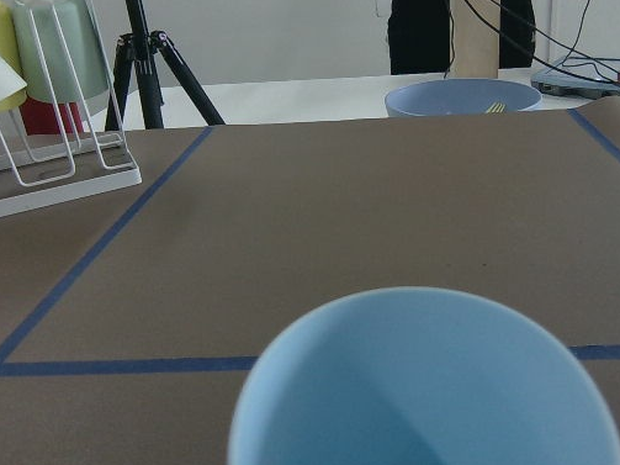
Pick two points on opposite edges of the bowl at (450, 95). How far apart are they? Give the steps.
Physical size ≈ 19.7 cm
Opposite edges: (385, 99), (539, 93)
Apparent size = √((539 − 385)² + (99 − 93)²) = 154 px
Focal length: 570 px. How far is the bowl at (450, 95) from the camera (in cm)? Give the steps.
Depth = focal length × physical size / apparent size = 570 × 19.7 / 154 = 72.9 cm
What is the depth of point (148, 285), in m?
0.349
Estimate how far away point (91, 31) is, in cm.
49.8
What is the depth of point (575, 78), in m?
1.040
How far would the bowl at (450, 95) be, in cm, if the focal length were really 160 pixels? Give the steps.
Depth = focal length × physical size / apparent size = 160 × 19.7 / 154 = 20.5 cm
